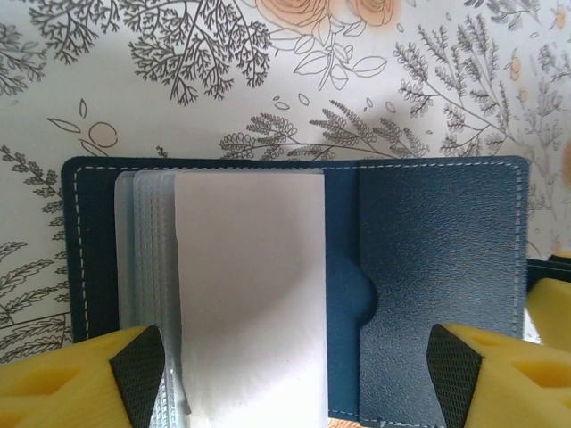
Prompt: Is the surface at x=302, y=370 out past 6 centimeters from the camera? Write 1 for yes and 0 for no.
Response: 1

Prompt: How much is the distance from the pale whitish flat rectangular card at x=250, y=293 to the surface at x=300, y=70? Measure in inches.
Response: 3.4 inches

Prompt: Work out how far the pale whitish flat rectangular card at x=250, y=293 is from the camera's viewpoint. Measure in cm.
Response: 10.6 centimeters

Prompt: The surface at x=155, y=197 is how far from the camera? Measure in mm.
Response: 95 millimeters

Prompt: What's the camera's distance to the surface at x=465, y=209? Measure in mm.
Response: 111 millimeters

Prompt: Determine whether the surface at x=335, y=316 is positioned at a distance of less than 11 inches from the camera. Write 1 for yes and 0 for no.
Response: 1

